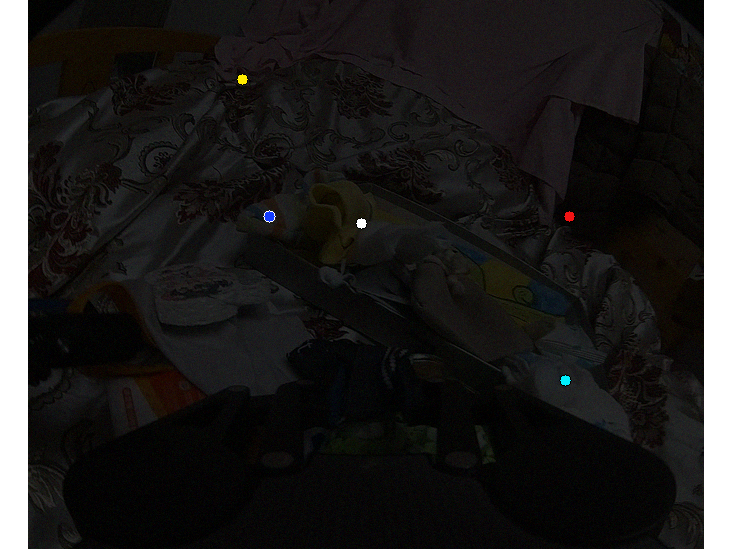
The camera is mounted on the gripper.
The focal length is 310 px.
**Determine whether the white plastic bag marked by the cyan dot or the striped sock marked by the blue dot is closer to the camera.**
white plastic bag

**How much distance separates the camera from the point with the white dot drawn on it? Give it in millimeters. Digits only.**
227

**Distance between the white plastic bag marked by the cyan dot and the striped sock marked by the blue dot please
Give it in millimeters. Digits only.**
235

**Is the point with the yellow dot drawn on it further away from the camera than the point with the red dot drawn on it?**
nope

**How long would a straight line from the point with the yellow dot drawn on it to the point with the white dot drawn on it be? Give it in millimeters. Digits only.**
580

